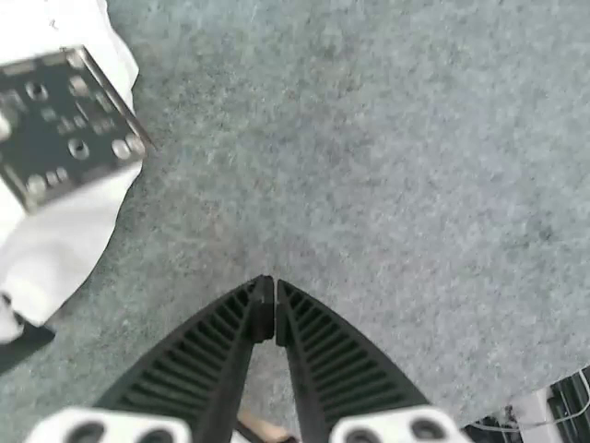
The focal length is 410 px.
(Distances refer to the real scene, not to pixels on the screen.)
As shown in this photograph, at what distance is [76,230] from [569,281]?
324mm

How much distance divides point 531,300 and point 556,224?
5.8 centimetres

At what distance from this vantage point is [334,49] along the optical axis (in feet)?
0.875

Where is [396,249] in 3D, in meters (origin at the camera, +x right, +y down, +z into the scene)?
(0.061, 0.018, 0.270)

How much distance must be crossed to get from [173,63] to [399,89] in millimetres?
143

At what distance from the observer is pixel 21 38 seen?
0.667 feet

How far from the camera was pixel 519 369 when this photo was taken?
287mm

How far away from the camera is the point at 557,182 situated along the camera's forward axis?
30.1 centimetres

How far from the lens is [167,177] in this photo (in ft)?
0.784

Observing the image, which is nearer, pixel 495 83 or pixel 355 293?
pixel 355 293

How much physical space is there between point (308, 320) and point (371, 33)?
0.736 ft

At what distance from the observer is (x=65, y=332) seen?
224mm

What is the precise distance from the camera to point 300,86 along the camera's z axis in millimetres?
260

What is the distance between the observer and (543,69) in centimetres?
30.3

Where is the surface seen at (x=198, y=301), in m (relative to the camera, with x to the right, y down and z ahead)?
(-0.061, 0.046, 0.240)

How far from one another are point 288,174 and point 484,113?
147mm

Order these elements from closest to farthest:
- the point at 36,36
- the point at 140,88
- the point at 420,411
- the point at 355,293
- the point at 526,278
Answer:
the point at 420,411, the point at 36,36, the point at 140,88, the point at 355,293, the point at 526,278

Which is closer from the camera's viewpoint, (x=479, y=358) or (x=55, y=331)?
(x=55, y=331)

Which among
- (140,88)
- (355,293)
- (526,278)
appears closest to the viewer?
(140,88)

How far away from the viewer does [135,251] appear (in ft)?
0.765

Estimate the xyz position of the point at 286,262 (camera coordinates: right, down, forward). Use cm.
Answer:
(-1.1, 2.5, 25.3)

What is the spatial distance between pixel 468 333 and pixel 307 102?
0.608 ft
